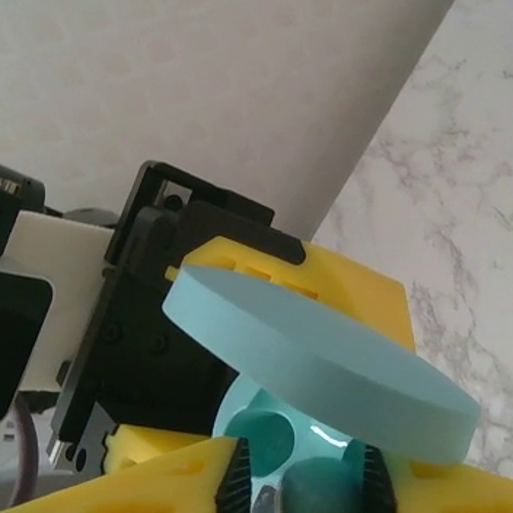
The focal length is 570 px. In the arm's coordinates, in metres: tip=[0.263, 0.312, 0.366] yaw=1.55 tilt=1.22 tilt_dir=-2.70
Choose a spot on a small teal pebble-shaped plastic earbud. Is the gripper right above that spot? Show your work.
Small teal pebble-shaped plastic earbud: at (321, 512)
Going straight down, the gripper lands at: (314, 458)
Gap right in the picture ~ 0.004 m
Gap up in the picture ~ -0.009 m
Picture right, in the arm's axes = (cos(yaw), sin(yaw)) = (cos(1.55), sin(1.55)) = (0.021, 1.000)
Picture up, in the arm's axes = (-sin(yaw), cos(yaw)) = (-1.000, 0.021)
Move = gap right * picture right + gap up * picture up = 0.004 * (0.021, 1.000) + (-0.009) * (-1.000, 0.021) = (0.009, 0.004) m
New position = tip + move = (0.263, 0.312) + (0.009, 0.004) = (0.272, 0.316) m
Length of the move = sqrt(0.009**2 + 0.004**2) = 0.010 m
Lined up (within 0.02 m)? 0.010 < 0.02, so yes
